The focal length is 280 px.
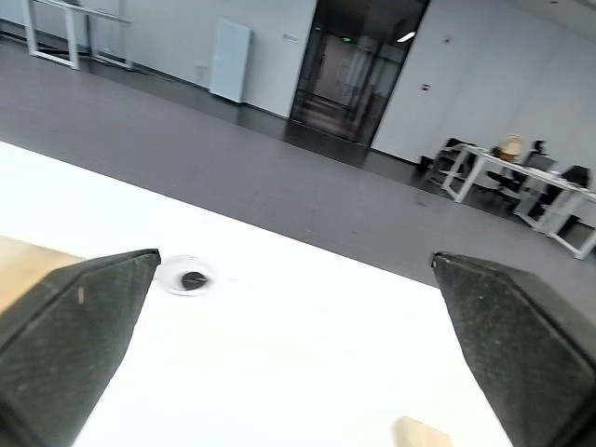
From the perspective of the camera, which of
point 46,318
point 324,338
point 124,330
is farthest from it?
point 324,338

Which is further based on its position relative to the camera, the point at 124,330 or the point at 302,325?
the point at 302,325

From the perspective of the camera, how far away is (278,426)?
0.641ft

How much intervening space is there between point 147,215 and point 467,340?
36.3 cm

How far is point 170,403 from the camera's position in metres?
0.186

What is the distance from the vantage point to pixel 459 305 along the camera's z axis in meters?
0.081

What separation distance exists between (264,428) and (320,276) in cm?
19.0

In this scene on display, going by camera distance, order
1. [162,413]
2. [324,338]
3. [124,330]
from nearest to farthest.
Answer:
[124,330]
[162,413]
[324,338]

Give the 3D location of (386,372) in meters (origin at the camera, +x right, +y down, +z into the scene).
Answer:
(0.082, 0.123, 0.260)

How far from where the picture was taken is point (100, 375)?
0.229ft

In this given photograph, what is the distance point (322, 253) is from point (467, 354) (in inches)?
12.69

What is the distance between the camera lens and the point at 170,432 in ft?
0.566

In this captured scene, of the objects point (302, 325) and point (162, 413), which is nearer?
point (162, 413)

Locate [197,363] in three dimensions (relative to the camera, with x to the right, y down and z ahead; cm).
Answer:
(-7.5, 9.4, 21.5)

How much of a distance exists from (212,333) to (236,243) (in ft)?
0.463

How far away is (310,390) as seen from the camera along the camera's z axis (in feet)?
0.735

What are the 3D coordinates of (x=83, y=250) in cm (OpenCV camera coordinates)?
(-20.5, 1.0, 27.3)

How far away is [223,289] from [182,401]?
0.372 ft

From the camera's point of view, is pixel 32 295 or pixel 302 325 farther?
pixel 302 325

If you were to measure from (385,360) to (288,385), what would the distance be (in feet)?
0.342

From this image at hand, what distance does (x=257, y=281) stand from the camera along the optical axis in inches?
12.26

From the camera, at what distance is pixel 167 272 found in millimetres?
282

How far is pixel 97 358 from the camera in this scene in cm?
6.8
